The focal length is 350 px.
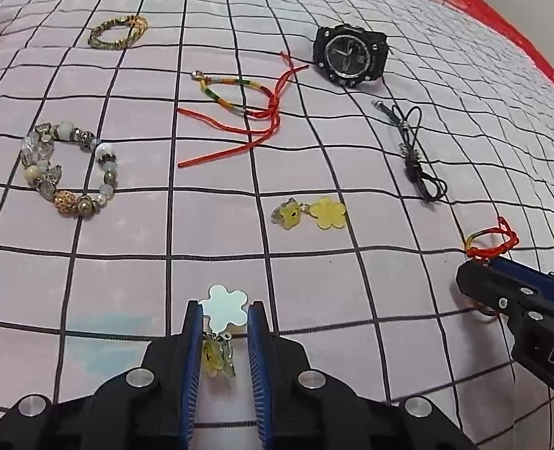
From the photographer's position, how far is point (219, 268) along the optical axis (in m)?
0.160

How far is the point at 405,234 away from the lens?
0.648ft

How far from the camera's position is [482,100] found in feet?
1.109

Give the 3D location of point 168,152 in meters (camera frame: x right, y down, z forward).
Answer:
(-0.062, -0.042, 0.191)

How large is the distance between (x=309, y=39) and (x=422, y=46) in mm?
190

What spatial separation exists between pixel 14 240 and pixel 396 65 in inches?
14.56

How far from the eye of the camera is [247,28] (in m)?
0.299

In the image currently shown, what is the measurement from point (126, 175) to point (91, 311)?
0.078 metres

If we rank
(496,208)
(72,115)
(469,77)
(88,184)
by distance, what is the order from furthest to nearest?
(469,77)
(496,208)
(72,115)
(88,184)

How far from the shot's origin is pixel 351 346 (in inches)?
6.00

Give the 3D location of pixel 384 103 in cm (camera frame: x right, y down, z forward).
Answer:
(9.6, -10.5, 28.4)

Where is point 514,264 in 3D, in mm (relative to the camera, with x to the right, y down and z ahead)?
(141, 22, 170)

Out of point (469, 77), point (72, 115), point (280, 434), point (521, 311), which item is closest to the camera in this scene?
point (280, 434)

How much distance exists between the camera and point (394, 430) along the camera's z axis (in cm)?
6.9

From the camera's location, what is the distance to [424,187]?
220 mm

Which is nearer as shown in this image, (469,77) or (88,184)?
(88,184)

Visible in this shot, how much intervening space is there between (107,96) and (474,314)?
0.271m

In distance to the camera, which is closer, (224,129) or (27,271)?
(27,271)

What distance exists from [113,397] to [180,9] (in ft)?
1.157

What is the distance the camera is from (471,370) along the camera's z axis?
0.525ft

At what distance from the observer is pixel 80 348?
0.401 feet

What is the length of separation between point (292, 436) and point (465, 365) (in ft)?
0.464

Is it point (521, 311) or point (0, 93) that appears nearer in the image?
point (521, 311)
